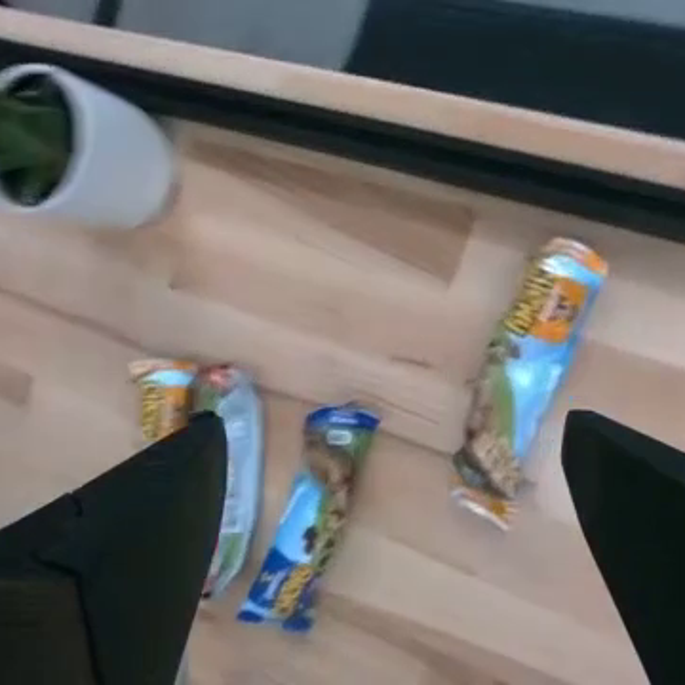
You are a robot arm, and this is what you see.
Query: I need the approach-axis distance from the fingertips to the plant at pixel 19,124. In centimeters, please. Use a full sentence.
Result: The forward distance from the fingertips along the gripper's pointing direction to the plant at pixel 19,124 is 21.7 centimeters.
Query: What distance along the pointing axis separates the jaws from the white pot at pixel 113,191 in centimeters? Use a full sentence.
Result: Measured along the approach axis, the fingertips are short of the white pot at pixel 113,191 by 23.9 centimeters.
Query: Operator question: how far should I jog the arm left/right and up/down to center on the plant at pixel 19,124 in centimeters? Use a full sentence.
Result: Along its own axes, the gripper should go toward the plant at pixel 19,124 by 17.1 centimeters left and 4.8 centimeters up.
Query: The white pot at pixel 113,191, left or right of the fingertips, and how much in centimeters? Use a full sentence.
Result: The sideways correction needed to align the end effector with the white pot at pixel 113,191 is 13.8 centimeters left.
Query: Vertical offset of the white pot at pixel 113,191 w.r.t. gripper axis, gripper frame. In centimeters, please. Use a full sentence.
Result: On the wrist cam picture, the white pot at pixel 113,191 is away from where the fingers aim, vertically, by 1.3 centimeters up.
